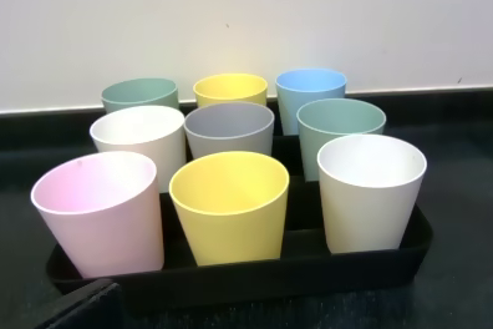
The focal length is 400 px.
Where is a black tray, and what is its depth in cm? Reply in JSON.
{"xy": [309, 271], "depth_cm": 26.9}
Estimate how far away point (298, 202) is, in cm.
32.7
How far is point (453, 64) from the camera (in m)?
0.487
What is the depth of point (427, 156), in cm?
46.0
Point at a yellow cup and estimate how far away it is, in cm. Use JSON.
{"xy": [229, 187], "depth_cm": 30.1}
